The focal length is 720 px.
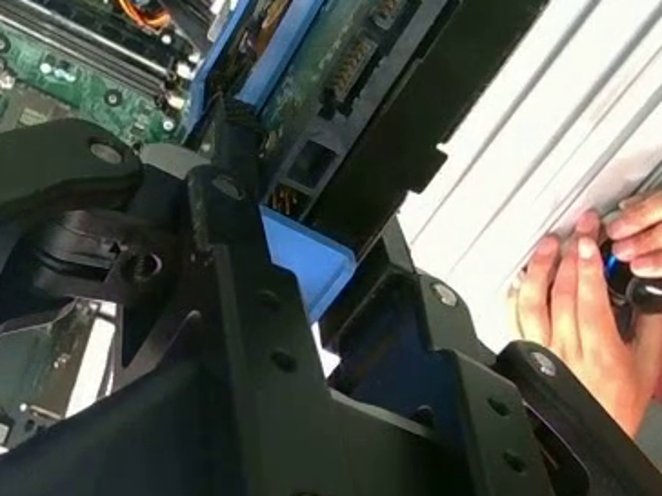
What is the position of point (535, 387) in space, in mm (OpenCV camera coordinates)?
(33, 22, 122)

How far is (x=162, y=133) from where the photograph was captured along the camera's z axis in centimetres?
46.1

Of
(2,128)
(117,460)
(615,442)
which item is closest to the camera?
(117,460)

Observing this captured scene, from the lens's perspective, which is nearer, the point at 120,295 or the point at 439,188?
the point at 120,295

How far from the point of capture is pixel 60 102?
17.35 inches

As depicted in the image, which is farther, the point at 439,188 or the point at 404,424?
the point at 439,188

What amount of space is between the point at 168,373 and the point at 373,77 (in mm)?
61

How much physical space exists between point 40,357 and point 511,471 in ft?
1.440

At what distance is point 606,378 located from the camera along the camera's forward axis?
549 millimetres

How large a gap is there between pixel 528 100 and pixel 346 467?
452mm

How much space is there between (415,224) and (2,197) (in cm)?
46.0

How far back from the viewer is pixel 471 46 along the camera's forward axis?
116mm

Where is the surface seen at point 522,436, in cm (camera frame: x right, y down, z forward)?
(2.4, 2.4, 9.6)

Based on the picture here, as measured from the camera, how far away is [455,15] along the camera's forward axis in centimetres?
11.4

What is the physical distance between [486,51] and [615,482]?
67 mm

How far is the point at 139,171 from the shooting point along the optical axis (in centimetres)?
11.1

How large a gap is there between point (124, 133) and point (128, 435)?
16.20 inches

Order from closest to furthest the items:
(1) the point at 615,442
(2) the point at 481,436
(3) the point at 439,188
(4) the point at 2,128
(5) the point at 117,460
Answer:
(5) the point at 117,460 < (2) the point at 481,436 < (1) the point at 615,442 < (4) the point at 2,128 < (3) the point at 439,188

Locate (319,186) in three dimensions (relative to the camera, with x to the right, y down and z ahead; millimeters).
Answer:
(-2, -11, 130)

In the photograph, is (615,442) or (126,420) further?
(615,442)

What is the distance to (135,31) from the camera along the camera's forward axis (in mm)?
417

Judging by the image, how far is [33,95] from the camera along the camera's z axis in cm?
43.7

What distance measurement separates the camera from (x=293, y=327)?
0.296 feet
